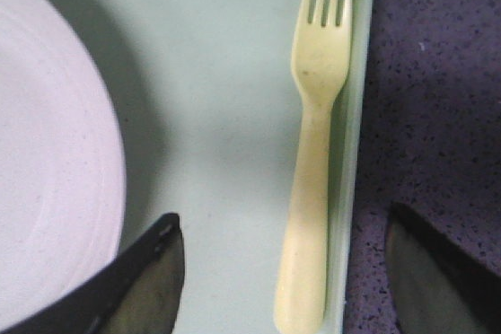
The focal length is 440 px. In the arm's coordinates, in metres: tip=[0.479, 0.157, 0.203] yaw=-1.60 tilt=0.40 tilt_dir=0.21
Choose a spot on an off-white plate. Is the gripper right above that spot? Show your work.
Off-white plate: pixel (60, 154)
Spot straight below the gripper: (309, 199)
Gap right in the image ≈ -0.110 m
Gap up in the image ≈ 0.022 m
Image right, in the arm's axes = (cos(yaw), sin(yaw)) = (cos(-1.60), sin(-1.60)) = (-0.029, -1.000)
Image up, in the arm's axes = (-sin(yaw), cos(yaw)) = (1.000, -0.029)
Move = gap right × image right + gap up × image up = -0.110 × (-0.029, -1.000) + 0.022 × (1.000, -0.029) = (0.025, 0.109) m
New position = tip + move = (0.479, 0.157) + (0.025, 0.109) = (0.504, 0.266) m
Length of the move = √(0.025² + 0.109²) = 0.112 m
Lined up (within 0.02 m)? 0.112 ≥ 0.02, so no
